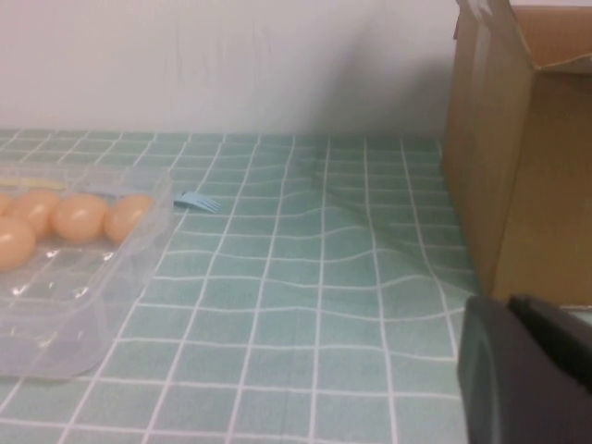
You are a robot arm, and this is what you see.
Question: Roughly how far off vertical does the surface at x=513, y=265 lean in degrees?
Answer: About 2°.

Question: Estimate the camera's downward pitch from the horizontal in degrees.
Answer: About 28°.

